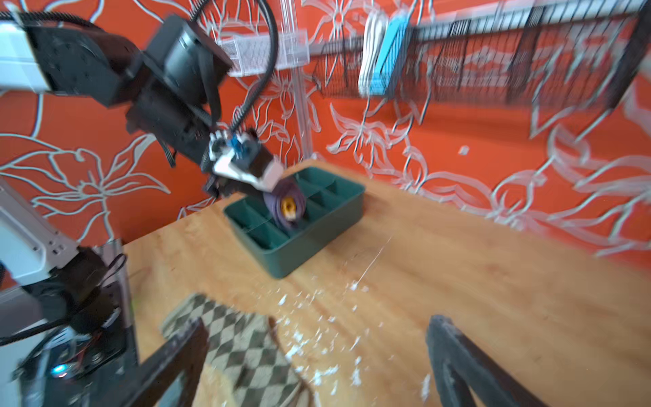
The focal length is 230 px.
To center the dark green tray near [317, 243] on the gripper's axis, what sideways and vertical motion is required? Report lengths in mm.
Move the gripper 2 mm to the right and 223 mm down.
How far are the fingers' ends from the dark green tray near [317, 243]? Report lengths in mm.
That's about 411 mm.
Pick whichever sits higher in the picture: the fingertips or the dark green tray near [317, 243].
In the picture, the dark green tray near [317, 243] appears higher than the fingertips.
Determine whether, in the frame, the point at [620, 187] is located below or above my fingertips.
The point at [620, 187] appears above the fingertips in the frame.
